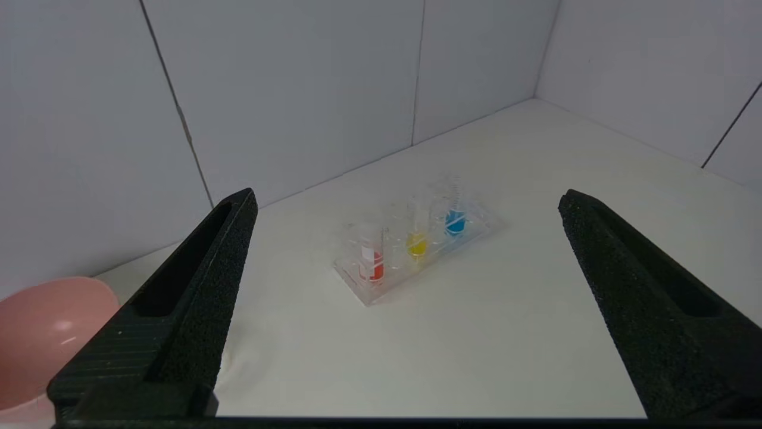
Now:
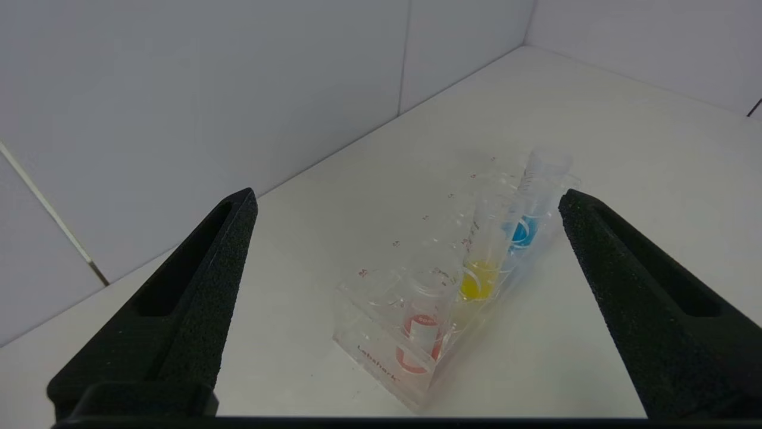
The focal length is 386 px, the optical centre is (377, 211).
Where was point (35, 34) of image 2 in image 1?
[214, 95]
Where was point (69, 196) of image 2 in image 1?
[211, 170]
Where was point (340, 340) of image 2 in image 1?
[335, 266]
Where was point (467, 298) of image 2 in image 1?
[412, 254]
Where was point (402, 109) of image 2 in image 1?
[417, 140]
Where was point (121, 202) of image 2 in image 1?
[233, 177]
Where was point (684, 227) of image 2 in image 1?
hidden
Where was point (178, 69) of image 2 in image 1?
[271, 110]
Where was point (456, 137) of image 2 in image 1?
[450, 163]
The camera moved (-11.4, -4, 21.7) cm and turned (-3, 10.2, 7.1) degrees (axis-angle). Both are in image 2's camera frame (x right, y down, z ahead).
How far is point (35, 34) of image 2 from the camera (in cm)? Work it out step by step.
Same point in image 1: (214, 95)
Lens distortion: small
Corrected for the turn = (214, 95) rotated by (3, -10.2, -7.1) degrees = (105, 88)
Disparity in x = 105 - 35 = 70 px
Pixels from centre = 105 - 377 = -272 px
Depth = (focal length · move right - pixels from centre · move ahead) / disparity = (386 · (-11.4) - (-272) · 21.7) / 70 = (-4400.4 - (-5902.4)) / 70 = 1502 / 70 = 21.5 cm
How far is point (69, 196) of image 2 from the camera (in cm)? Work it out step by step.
Same point in image 1: (211, 170)
Lens distortion: small
Corrected for the turn = (211, 170) rotated by (3, -10.2, -7.1) degrees = (115, 172)
Disparity in x = 115 - 69 = 46 px
Pixels from centre = 115 - 377 = -262 px
Depth = (focal length · move right - pixels from centre · move ahead) / disparity = (386 · (-11.4) - (-262) · 21.7) / 46 = (-4400.4 - (-5685.4)) / 46 = 1285 / 46 = 27.9 cm
